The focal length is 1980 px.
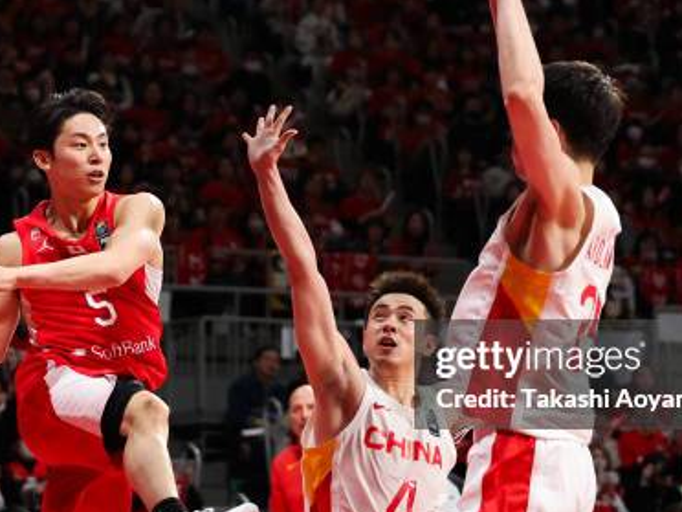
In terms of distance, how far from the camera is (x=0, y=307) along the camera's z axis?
712cm

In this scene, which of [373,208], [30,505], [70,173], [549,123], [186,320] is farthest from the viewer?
[373,208]

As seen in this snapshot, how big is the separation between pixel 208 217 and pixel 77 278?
449 inches

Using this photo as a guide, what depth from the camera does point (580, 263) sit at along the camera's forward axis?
549 centimetres

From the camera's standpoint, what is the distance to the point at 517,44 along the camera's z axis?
5.20 m

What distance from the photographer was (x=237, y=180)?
750 inches

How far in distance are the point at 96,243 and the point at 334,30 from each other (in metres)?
15.7

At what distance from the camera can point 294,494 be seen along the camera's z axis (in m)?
10.2

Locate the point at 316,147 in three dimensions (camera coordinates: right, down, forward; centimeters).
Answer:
(-25, -108, 1968)

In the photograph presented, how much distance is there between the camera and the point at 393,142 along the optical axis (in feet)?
68.3

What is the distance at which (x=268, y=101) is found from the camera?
2078cm

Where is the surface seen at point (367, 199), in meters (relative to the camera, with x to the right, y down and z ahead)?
(0.26, -0.56, 19.33)

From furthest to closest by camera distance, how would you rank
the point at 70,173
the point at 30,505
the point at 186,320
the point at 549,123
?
the point at 186,320 > the point at 30,505 > the point at 70,173 > the point at 549,123

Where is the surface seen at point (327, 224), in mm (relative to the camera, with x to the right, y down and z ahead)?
(-128, -290, 18359)

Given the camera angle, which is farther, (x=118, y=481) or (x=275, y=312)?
(x=275, y=312)

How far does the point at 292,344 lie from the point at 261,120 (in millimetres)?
9824

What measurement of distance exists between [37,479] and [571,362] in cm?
852

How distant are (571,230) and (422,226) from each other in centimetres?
1334

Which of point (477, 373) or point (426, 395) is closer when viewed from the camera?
point (477, 373)

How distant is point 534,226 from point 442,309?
1663 millimetres

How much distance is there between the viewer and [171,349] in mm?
16063

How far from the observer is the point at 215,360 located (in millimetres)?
16224

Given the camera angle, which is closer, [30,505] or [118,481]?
[118,481]
